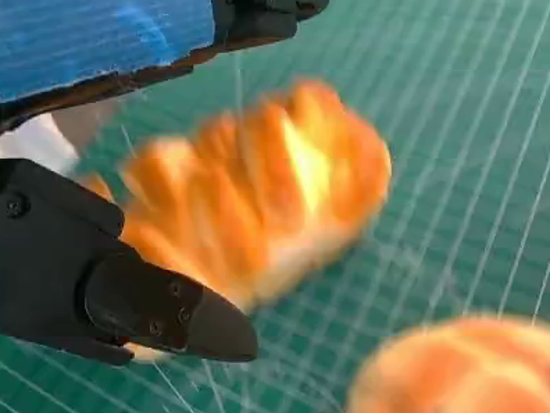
The distance between the lens and the point at 404,14 is 267mm.
Depth-wise, of the point at 175,180 and the point at 300,53, the nearer is the point at 175,180.
The range from the camera to the point at 538,292 is 188mm.
